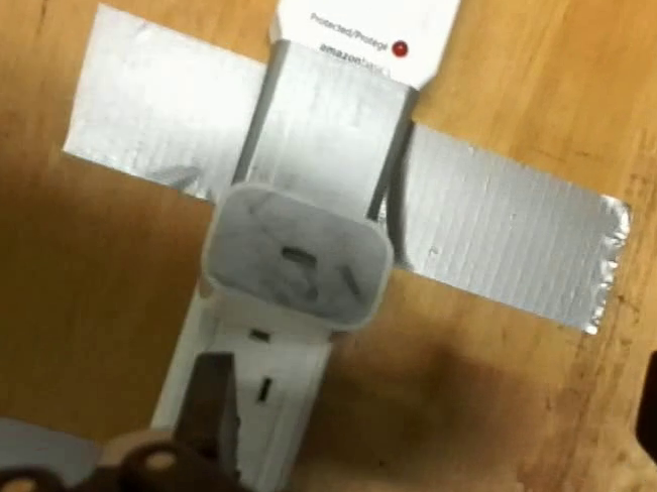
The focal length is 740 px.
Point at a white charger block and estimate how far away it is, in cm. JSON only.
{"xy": [298, 260], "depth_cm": 16.8}
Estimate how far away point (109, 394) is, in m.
0.234
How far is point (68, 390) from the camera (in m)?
0.232
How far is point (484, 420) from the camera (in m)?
0.255
